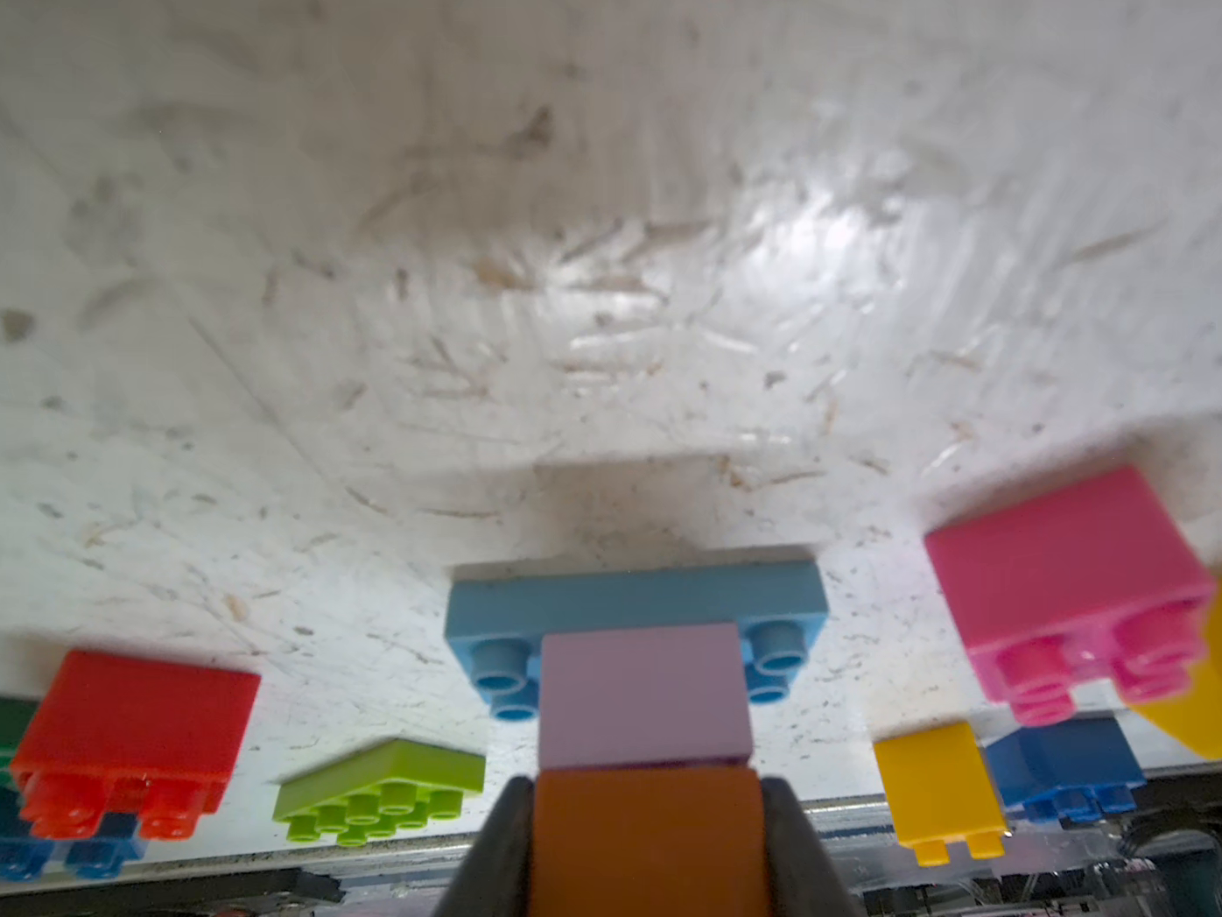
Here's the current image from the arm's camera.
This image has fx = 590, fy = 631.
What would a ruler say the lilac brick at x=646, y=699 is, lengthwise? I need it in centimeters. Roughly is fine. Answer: It's about 3 cm long.
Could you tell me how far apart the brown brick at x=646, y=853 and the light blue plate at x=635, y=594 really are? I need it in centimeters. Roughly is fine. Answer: About 3 cm, straight-line.
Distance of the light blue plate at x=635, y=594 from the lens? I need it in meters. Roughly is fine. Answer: Approximately 0.10 m.
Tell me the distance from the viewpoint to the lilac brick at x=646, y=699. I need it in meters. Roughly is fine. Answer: Looks like 0.09 m.
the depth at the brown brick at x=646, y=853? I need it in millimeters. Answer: Looks like 74 mm.
